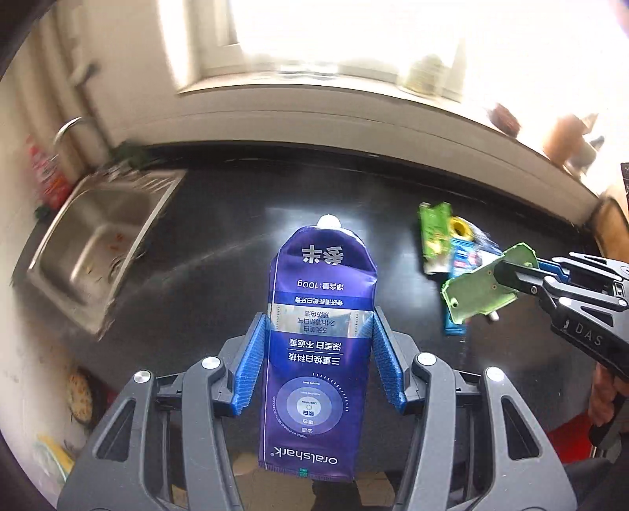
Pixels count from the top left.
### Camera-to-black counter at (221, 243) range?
36.7 centimetres

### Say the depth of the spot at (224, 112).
40.4 centimetres

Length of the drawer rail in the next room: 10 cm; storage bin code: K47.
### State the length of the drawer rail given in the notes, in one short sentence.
The drawer rail is 10 cm long.

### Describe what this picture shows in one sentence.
A gripper with blue pads holds a purple package with a white cap above a black counter, with a metal sink on the left, a bright window behind, and a second gripper holding a green object on the right.

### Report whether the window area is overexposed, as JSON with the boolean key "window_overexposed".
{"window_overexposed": true}

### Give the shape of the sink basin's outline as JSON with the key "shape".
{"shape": "rounded rectangle"}

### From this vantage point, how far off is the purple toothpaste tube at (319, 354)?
10.5 centimetres

